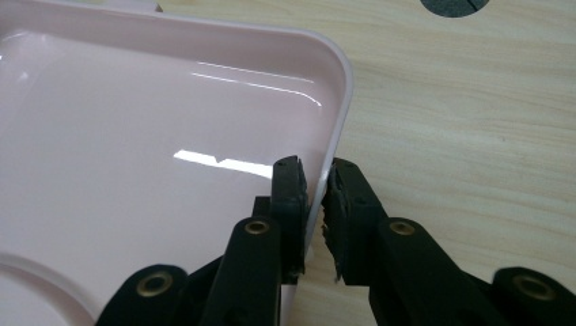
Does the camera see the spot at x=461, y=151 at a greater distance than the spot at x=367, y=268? yes
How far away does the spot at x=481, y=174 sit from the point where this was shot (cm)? ~17.9 centimetres
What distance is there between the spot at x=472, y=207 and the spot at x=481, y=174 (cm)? ~2.1 centimetres
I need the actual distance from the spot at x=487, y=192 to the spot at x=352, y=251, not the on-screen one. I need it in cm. ~14.1 centimetres
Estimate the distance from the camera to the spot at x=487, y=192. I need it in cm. ~17.7 centimetres
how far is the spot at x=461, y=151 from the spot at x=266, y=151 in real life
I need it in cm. ~12.2 centimetres
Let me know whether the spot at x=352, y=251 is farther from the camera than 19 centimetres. no
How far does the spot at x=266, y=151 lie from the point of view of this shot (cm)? ~18.3 centimetres
